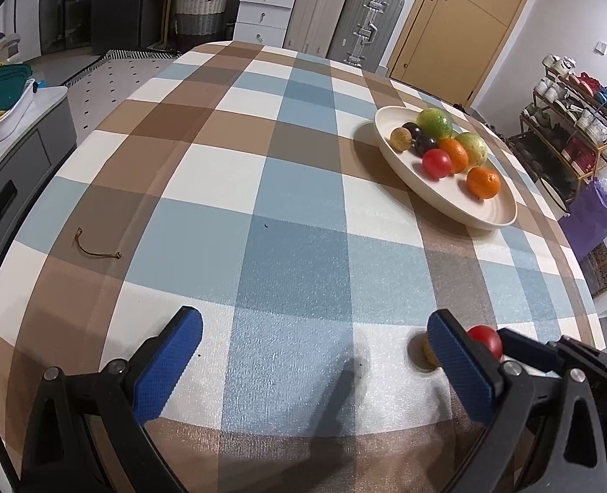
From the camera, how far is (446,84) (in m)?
2.09

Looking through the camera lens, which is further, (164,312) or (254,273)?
(254,273)

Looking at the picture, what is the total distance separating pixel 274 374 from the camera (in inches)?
5.08

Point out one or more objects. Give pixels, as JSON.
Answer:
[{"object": "side cabinet", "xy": [10, 167]}, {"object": "tomato", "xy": [485, 339]}, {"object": "shoe rack", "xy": [573, 131]}, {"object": "tan fruit", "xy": [428, 351]}]

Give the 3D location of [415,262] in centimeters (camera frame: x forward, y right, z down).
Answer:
(20.2, 8.9, 1.3)

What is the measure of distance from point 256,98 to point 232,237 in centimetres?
21.5

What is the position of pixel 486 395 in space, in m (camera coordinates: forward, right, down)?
(0.064, 0.059, 0.051)

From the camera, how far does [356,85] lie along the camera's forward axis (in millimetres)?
412

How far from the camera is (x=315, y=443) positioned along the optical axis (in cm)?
11.1

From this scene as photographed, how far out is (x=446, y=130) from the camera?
29.6 centimetres

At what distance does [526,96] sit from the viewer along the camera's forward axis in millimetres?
1503

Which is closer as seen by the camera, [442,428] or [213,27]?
[442,428]

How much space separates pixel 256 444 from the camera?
0.345 ft

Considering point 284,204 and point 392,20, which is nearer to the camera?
point 284,204

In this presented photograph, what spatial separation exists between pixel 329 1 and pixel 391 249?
182.5cm

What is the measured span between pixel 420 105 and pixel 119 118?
0.52m

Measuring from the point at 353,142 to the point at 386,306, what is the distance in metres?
0.19

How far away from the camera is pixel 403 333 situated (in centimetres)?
16.3
